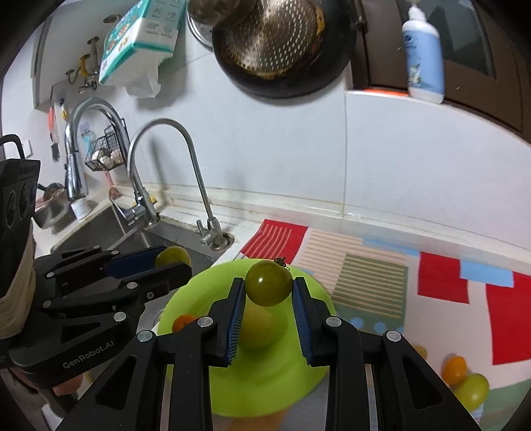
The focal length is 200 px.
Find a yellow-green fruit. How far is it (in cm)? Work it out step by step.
Location: (268, 280)
Opposite edges: (247, 273), (289, 294)
Apparent span = sqrt((289 - 247)^2 + (294 - 273)^2) = 47 px
Real span: about 2.7 cm
Distance = focal length * real span / apparent span = 200 * 2.7 / 47 = 11.5 cm
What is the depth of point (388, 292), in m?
0.240
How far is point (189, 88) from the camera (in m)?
0.328
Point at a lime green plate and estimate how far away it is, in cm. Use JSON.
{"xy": [264, 380], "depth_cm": 16.7}
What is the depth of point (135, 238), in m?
0.482
